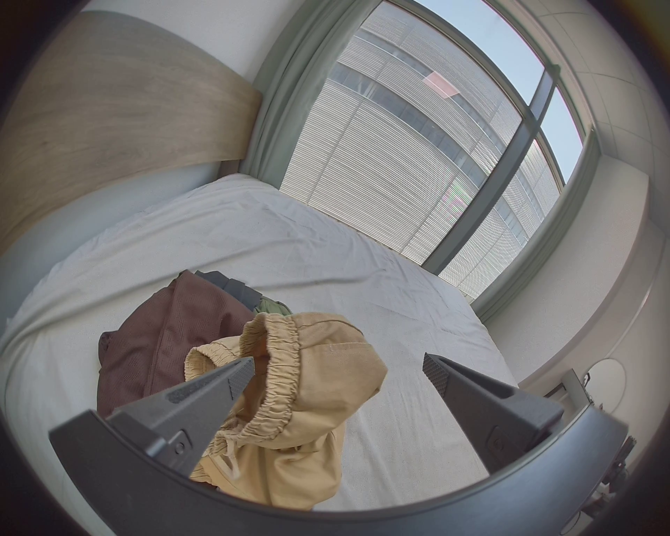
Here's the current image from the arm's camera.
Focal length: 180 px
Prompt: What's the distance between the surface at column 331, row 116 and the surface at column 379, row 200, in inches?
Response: 25.2 in

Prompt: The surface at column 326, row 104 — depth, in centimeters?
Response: 87.3 cm

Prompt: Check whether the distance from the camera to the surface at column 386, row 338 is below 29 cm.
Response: No

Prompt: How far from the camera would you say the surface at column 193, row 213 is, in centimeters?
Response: 45.6 cm

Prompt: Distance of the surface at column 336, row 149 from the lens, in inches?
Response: 40.5 in

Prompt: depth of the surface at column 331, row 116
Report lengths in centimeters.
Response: 91.5 cm

